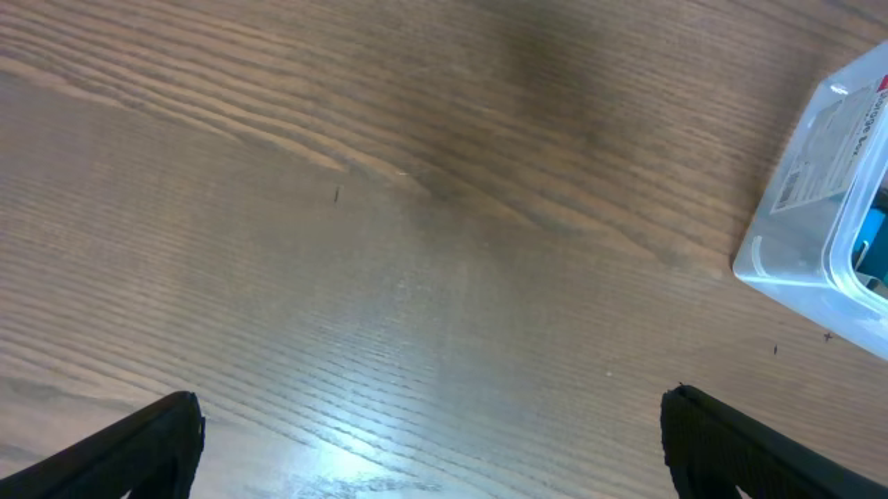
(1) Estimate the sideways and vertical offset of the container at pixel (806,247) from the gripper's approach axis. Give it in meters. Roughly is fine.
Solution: Right by 0.20 meters / down by 0.03 meters.
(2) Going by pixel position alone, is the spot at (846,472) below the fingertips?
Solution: Yes.
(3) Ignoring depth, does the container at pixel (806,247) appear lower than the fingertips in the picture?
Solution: No.
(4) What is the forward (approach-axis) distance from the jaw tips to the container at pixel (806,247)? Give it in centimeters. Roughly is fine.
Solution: 15 centimeters.
